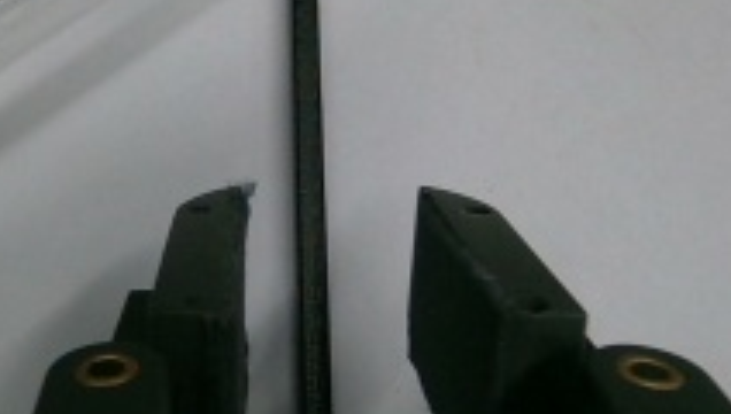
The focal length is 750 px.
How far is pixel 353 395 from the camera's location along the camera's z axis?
12.7cm

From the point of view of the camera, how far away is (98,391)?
64mm

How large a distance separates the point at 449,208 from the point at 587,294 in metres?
0.058

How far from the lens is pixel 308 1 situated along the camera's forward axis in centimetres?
16.2

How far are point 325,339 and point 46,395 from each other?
7.0cm

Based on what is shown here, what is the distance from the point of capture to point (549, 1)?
176 mm

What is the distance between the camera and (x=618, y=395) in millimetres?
70

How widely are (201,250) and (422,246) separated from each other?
0.097 feet

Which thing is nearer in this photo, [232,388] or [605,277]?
[232,388]

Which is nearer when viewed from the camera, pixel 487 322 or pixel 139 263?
pixel 487 322

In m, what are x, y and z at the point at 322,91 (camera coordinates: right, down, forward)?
(-0.009, -0.024, 0.153)

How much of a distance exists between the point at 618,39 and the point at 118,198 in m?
0.114

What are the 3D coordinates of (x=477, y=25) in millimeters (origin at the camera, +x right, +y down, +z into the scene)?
(24, -40, 168)

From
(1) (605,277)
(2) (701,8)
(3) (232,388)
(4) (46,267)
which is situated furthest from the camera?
(2) (701,8)

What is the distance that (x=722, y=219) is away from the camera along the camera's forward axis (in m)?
0.157

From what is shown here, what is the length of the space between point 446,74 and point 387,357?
6.3cm

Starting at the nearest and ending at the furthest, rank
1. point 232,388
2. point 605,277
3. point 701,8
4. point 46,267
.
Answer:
point 232,388 → point 46,267 → point 605,277 → point 701,8

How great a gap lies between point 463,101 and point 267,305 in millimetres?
60

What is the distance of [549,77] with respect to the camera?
16.5 cm

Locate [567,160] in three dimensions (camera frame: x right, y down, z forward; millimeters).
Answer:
(40, -9, 156)

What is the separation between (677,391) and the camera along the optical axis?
0.071 metres

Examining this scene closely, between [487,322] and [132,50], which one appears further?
[132,50]

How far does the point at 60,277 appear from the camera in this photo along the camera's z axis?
125 mm
